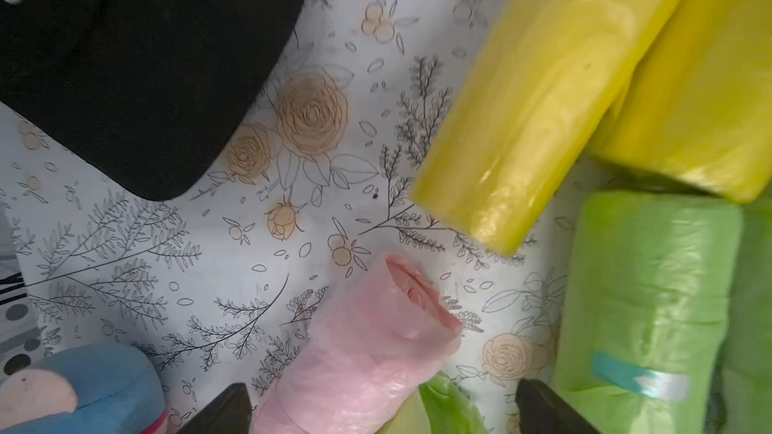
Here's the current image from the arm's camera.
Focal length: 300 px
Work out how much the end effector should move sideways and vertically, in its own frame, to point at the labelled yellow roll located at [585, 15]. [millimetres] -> The gripper should go 64 millimetres right and 101 millimetres up.
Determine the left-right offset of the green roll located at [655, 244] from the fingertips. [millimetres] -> 96 millimetres right, more or less.
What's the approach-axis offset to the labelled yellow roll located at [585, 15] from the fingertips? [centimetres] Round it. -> Roughly 5 centimetres.
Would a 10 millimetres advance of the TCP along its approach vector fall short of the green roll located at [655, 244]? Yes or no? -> Yes.
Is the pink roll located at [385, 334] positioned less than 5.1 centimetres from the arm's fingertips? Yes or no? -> Yes.
